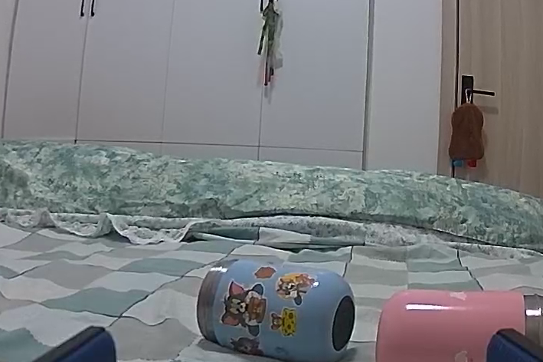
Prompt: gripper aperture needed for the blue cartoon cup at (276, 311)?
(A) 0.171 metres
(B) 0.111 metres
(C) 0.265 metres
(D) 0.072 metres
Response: D

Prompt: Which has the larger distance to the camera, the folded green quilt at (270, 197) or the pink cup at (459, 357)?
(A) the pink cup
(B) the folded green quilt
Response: B

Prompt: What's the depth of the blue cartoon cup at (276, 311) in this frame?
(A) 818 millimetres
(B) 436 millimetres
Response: B

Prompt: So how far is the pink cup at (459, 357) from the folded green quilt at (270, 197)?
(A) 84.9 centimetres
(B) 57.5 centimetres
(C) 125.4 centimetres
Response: A

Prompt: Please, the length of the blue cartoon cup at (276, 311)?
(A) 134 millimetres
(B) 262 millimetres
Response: A

